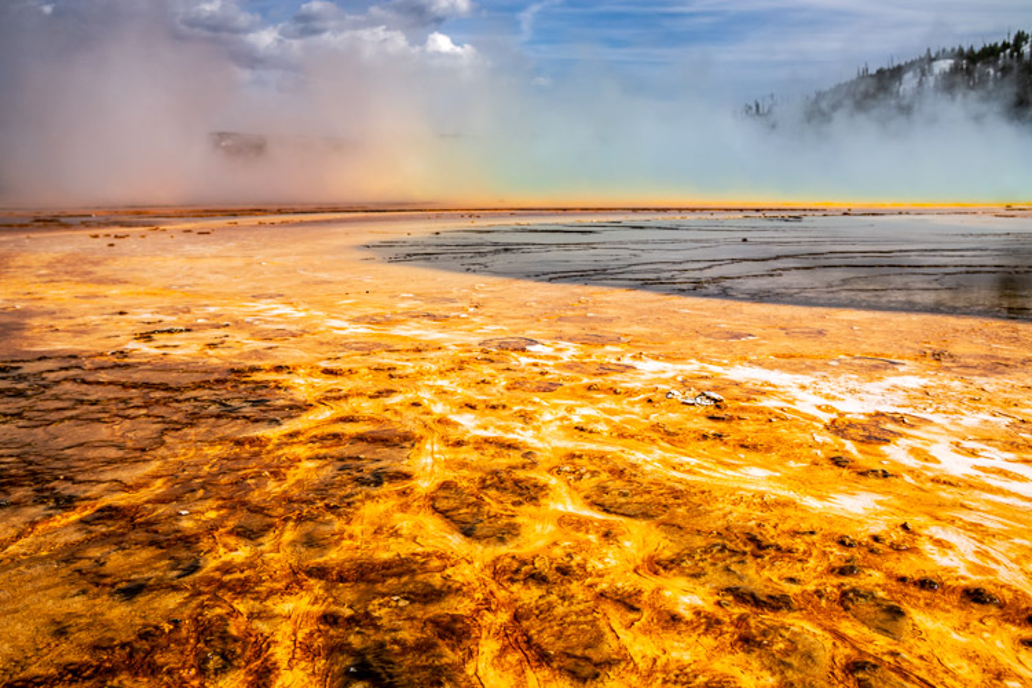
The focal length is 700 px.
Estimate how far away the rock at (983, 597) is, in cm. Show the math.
Opposite edges: (963, 592), (999, 600)
True size ~ 12.5 cm
Size in pixels = sqrt((999 - 963)**2 + (600 - 592)**2) = 37 px
Distance from the camera = focal length * true size / size in pixels = 700 * 12.5 / 37 = 236.5 cm
